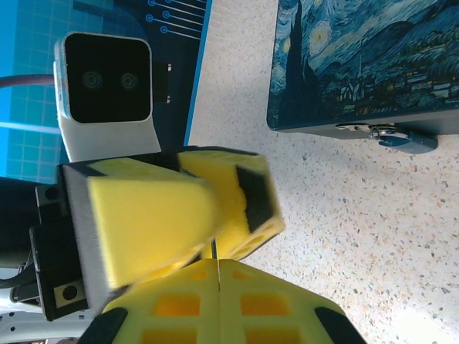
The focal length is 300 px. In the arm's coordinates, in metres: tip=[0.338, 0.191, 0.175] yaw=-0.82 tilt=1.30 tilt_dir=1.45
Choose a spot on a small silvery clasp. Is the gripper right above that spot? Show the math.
Small silvery clasp: at (388, 134)
Spot straight below the gripper: (220, 274)
Offset right in the image ≈ -0.024 m (measured in the arm's xy plane; from this camera angle, the point appears right of the landing spot)
Offset up in the image ≈ 0.083 m
Image right, in the arm's axes = (cos(yaw), sin(yaw)) = (cos(-0.82), sin(-0.82)) = (0.682, -0.731)
Image up, in the arm's axes = (-sin(yaw), cos(yaw)) = (0.731, 0.682)
Move = offset right · image right + offset up · image up = -0.024 · (0.682, -0.731) + 0.083 · (0.731, 0.682) = (0.044, 0.074) m
Target = tip + move = (0.338, 0.191) + (0.044, 0.074) = (0.382, 0.265) m
Length of the move = √(0.044² + 0.074²) = 0.086 m
Lined up (within 0.02 m)? 0.086 ≥ 0.02, so no
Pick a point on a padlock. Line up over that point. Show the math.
Padlock: at (403, 139)
Spot straight below the gripper: (220, 274)
Offset right in the image ≈ -0.022 m (measured in the arm's xy plane; from this camera angle, the point appears right of the landing spot)
Offset up in the image ≈ 0.081 m
Image right, in the arm's axes = (cos(yaw), sin(yaw)) = (cos(-0.82), sin(-0.82)) = (0.682, -0.731)
Image up, in the arm's axes = (-sin(yaw), cos(yaw)) = (0.731, 0.682)
Move = offset right · image right + offset up · image up = -0.022 · (0.682, -0.731) + 0.081 · (0.731, 0.682) = (0.044, 0.071) m
Target = tip + move = (0.338, 0.191) + (0.044, 0.071) = (0.382, 0.262) m
Length of the move = √(0.044² + 0.071²) = 0.084 m
Already lined up (within 0.02 m)? 0.084 ≥ 0.02, so no
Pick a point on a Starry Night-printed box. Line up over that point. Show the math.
Starry Night-printed box: at (361, 43)
Spot straight below the gripper: (220, 274)
Offset right in the image ≈ -0.001 m
Offset up in the image ≈ 0.122 m
Image right, in the arm's axes = (cos(yaw), sin(yaw)) = (cos(-0.82), sin(-0.82)) = (0.682, -0.731)
Image up, in the arm's axes = (-sin(yaw), cos(yaw)) = (0.731, 0.682)
Move = offset right · image right + offset up · image up = -0.001 · (0.682, -0.731) + 0.122 · (0.731, 0.682) = (0.088, 0.084) m
Target = tip + move = (0.338, 0.191) + (0.088, 0.084) = (0.426, 0.275) m
Length of the move = √(0.088² + 0.084²) = 0.122 m
Already lined up (within 0.02 m)? 0.122 ≥ 0.02, so no
